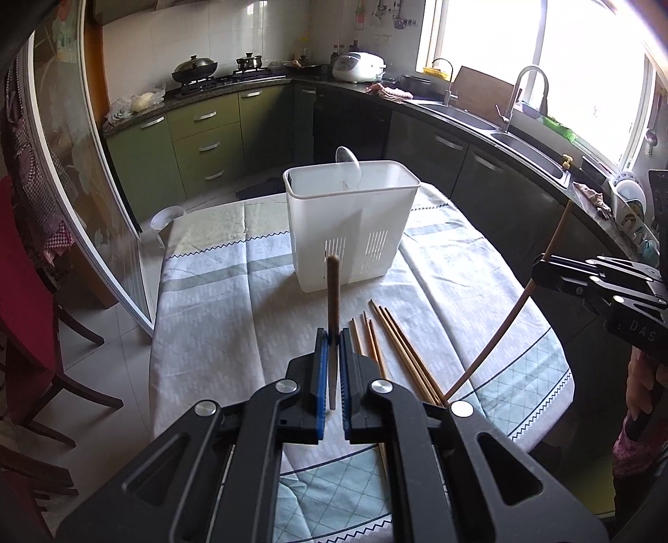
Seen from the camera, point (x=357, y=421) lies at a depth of 68 millimetres.
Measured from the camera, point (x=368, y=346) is 305 millimetres away.
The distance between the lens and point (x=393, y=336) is 309 millimetres.
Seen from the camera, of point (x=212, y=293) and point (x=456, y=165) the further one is point (x=456, y=165).
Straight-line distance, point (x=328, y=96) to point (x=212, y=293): 1360 millimetres.
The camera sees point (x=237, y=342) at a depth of 294 millimetres.
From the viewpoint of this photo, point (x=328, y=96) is 1210 millimetres away.
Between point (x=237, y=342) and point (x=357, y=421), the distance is 261 millimetres.
